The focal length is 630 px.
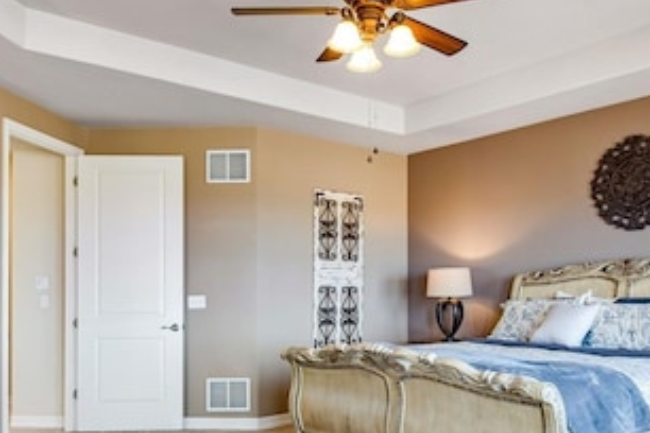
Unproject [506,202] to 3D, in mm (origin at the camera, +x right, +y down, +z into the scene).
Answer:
(1669, -119, 5611)

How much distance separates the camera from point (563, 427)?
2374 mm

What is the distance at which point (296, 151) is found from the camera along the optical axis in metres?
5.99

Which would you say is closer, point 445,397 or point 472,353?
point 445,397

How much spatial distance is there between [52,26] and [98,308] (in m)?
2.37

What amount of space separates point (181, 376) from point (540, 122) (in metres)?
3.80

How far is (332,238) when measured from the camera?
614 cm

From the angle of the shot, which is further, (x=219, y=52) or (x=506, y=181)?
(x=506, y=181)

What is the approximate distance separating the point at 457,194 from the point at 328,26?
8.26 ft

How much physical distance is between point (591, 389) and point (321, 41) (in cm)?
292

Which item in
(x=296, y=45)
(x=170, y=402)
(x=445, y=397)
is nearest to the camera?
(x=445, y=397)

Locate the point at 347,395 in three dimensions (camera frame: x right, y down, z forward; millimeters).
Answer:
(138, 1051, 3581)

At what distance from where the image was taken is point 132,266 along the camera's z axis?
5560mm

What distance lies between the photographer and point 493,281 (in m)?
5.67

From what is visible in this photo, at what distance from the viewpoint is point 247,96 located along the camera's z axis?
16.5ft

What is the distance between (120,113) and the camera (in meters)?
5.45

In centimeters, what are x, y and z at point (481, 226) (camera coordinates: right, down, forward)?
(150, 10, 585)

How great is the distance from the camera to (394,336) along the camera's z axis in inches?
255

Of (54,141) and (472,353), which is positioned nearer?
(472,353)

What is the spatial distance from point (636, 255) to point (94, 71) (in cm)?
403

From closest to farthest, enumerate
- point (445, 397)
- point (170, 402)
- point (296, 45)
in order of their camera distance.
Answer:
point (445, 397) → point (296, 45) → point (170, 402)

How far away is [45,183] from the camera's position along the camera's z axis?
595cm

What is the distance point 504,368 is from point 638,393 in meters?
0.63
